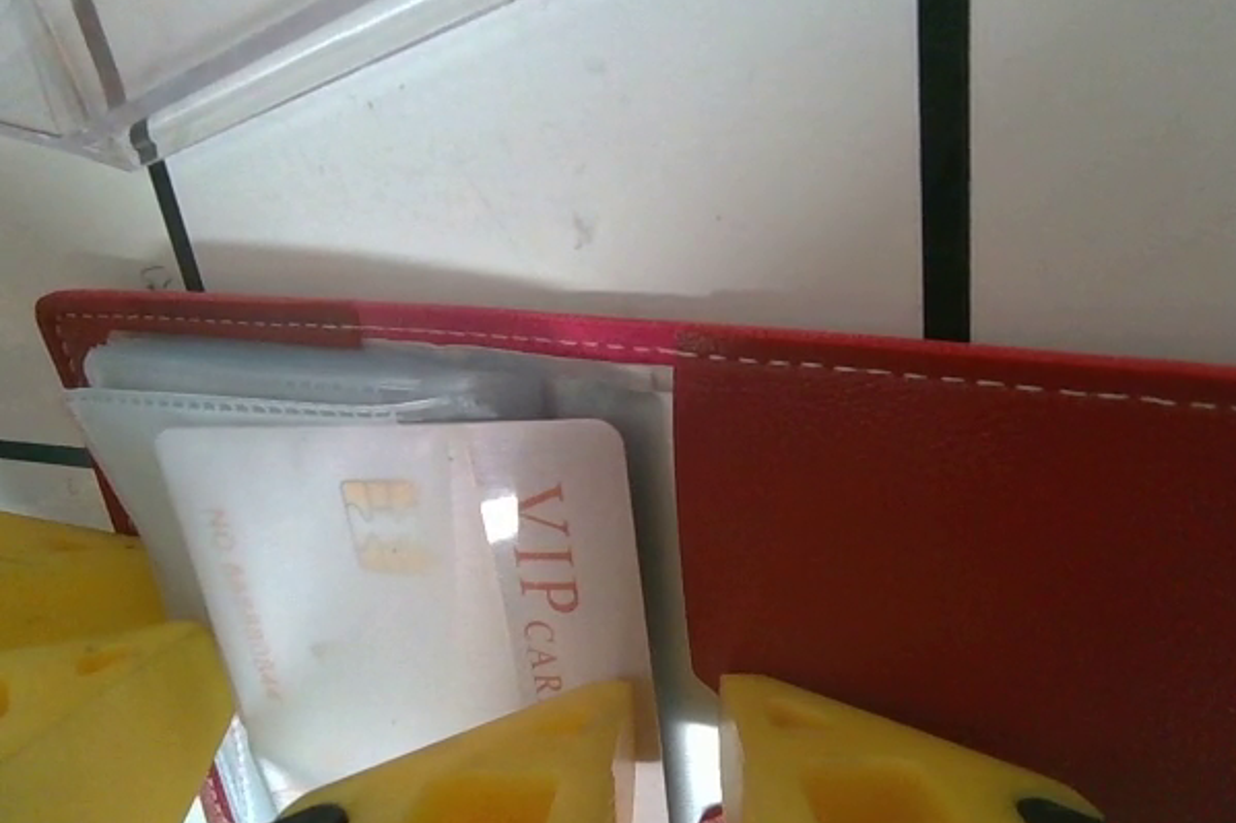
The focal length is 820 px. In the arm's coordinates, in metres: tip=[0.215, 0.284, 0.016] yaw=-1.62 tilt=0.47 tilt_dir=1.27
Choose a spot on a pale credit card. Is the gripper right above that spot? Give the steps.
Pale credit card: pixel (415, 578)
Spot straight below the gripper: (682, 714)
Error right in the image ≈ -0.029 m
Error up in the image ≈ 0.016 m
Image right, in the arm's axes = (cos(yaw), sin(yaw)) = (cos(-1.62), sin(-1.62)) = (-0.049, -0.999)
Image up, in the arm's axes = (-sin(yaw), cos(yaw)) = (0.999, -0.049)
Move = error right × image right + error up × image up = -0.029 × (-0.049, -0.999) + 0.016 × (0.999, -0.049) = (0.017, 0.028) m
Goal = tip + move = (0.215, 0.284) + (0.017, 0.028) = (0.232, 0.312) m
Length of the move = √(0.017² + 0.028²) = 0.033 m
Lined up (within 0.02 m)? 0.033 ≥ 0.02, so no
